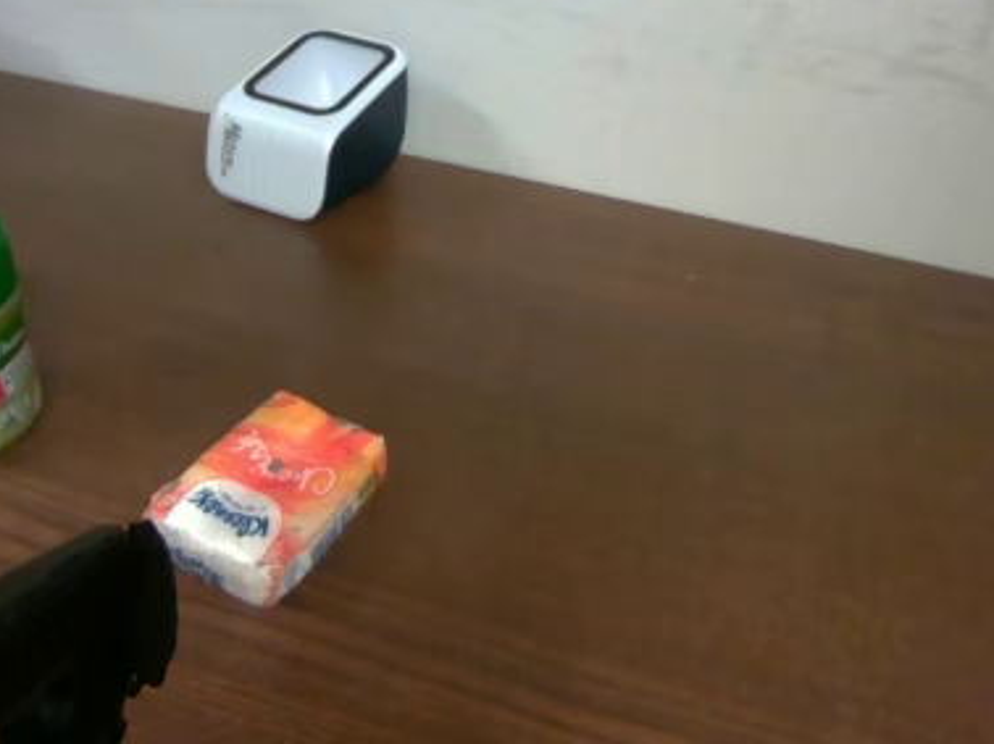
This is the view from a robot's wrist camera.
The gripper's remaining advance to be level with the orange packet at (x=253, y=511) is 6.2 inches.
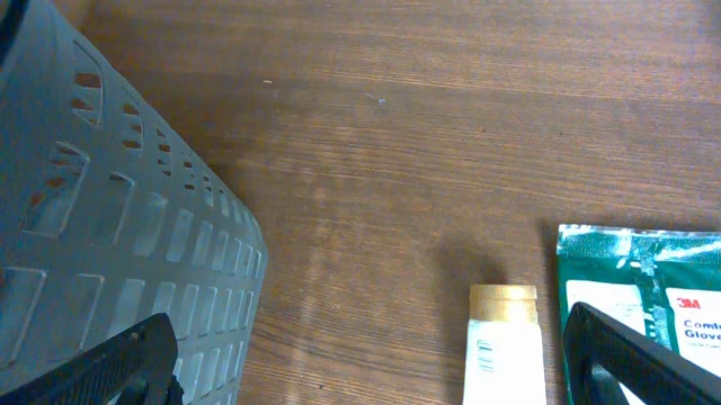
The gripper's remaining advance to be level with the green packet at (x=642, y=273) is 6.1 inches.
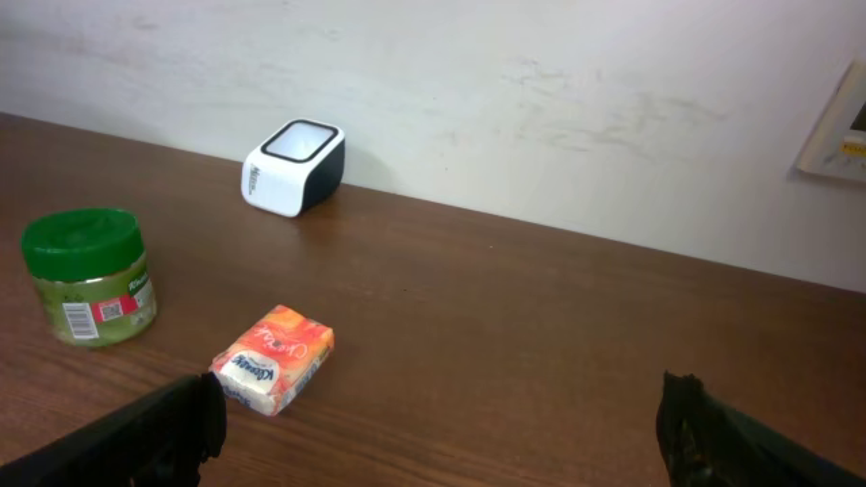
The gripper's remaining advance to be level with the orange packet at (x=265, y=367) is 6.2 inches.
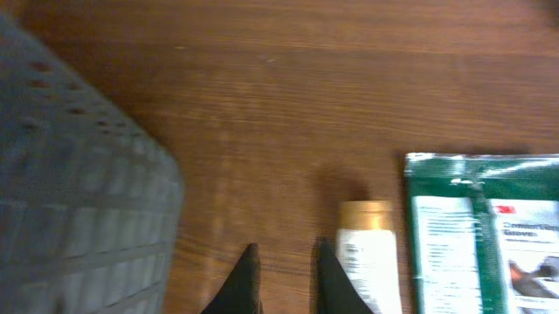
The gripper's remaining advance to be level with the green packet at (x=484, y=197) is 6.4 inches.
